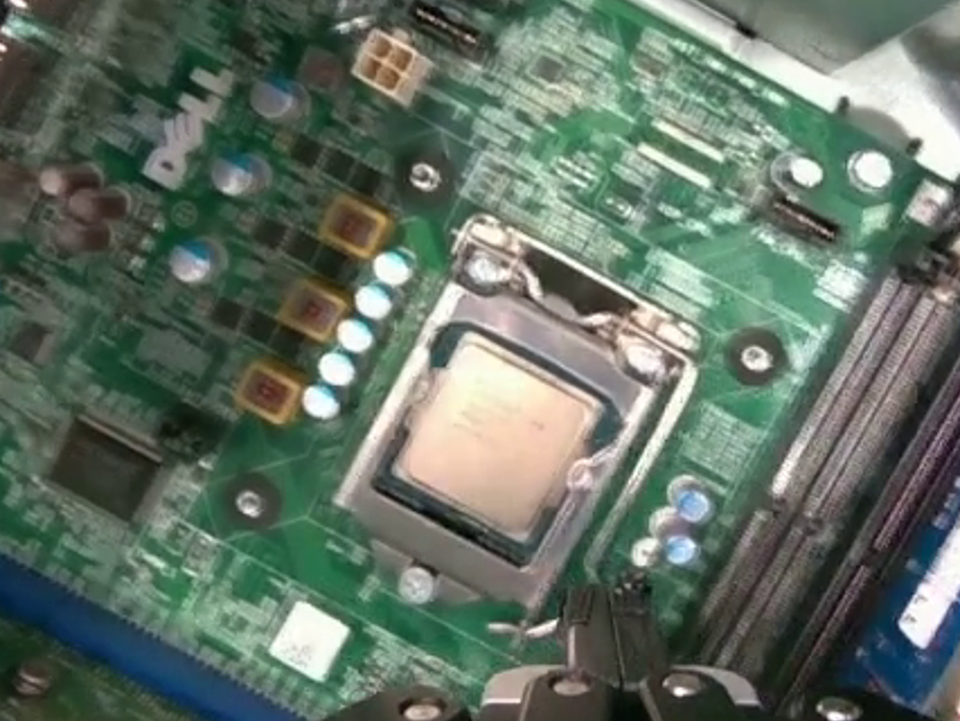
### teleop here, will the chip near column 98, row 467 fit between the pads at 3 cm open?
yes

